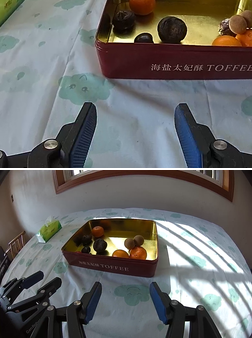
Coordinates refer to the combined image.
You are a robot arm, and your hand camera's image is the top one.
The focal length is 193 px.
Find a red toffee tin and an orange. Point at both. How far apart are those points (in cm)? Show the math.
Red toffee tin: at (192, 66), depth ≈ 19.8 cm
Orange: at (142, 3), depth ≈ 29.2 cm
Difference across the image ≈ 10.5 cm
Depth difference = 29.2 − 19.8 = 9.4 cm
Straight-line distance = √(difference across the image² + depth difference²) = √(10.5² + 9.4²) = 14.1 cm
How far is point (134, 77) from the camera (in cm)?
21.6
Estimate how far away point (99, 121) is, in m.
0.18
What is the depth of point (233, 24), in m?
0.22
